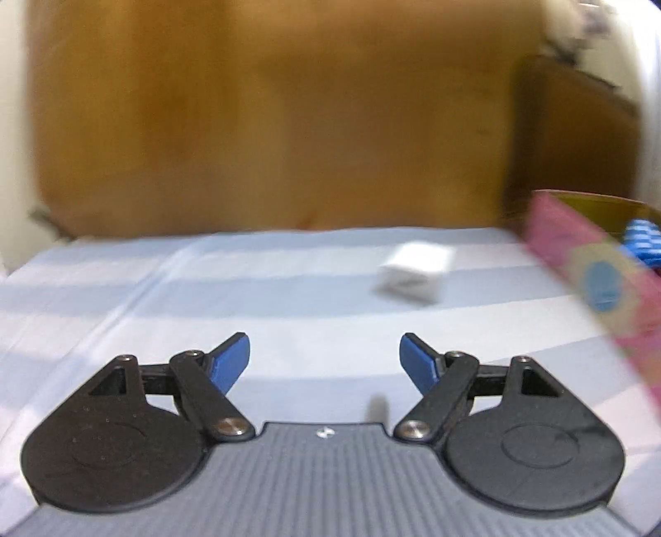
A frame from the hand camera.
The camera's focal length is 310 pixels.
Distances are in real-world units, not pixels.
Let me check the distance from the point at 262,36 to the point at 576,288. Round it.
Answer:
41 cm.
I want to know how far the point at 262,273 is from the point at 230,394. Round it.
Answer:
14 cm.
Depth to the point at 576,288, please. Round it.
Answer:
22 cm.
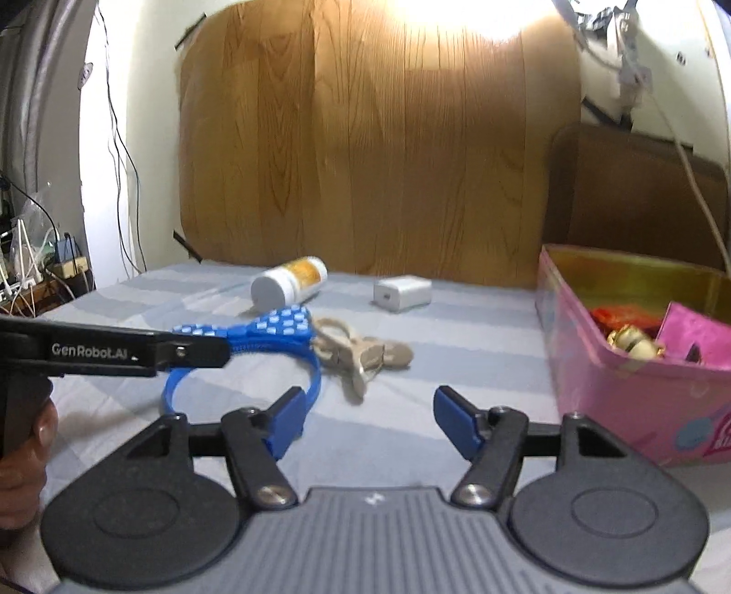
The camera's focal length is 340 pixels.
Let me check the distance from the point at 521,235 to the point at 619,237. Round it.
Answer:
16 cm.
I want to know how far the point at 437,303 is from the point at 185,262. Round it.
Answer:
59 cm.
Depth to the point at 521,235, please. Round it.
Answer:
47 cm.
